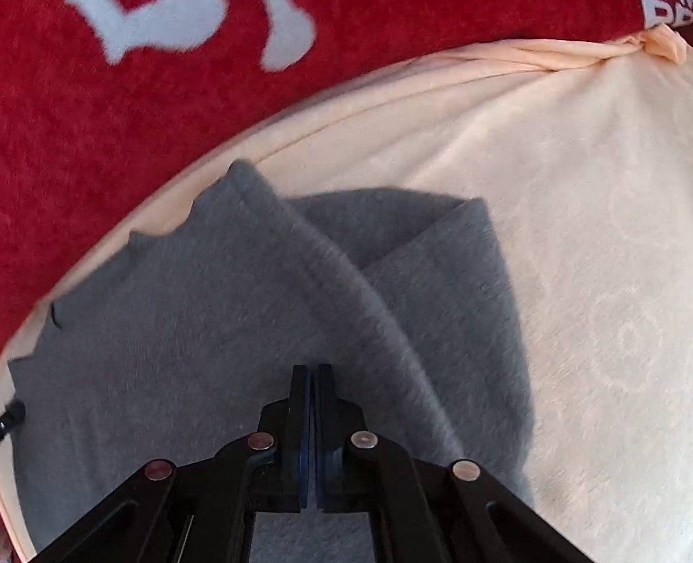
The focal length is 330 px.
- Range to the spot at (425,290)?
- About 0.141 m
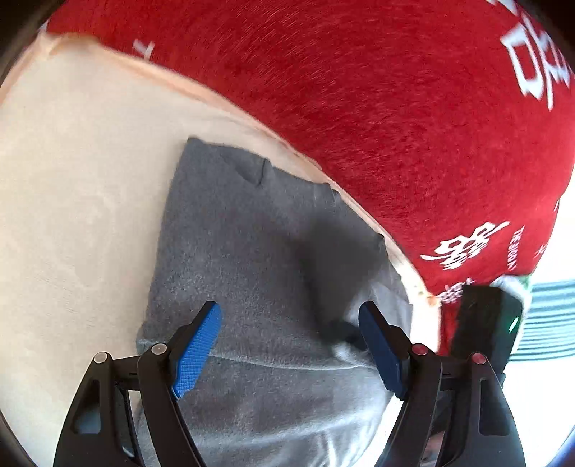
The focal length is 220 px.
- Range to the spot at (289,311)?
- About 0.206 m
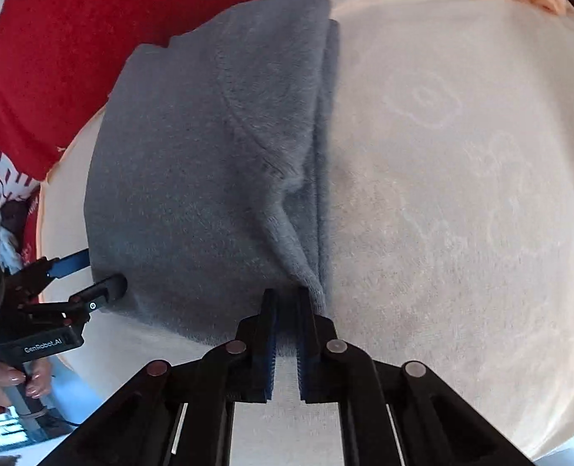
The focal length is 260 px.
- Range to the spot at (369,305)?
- About 0.138 m
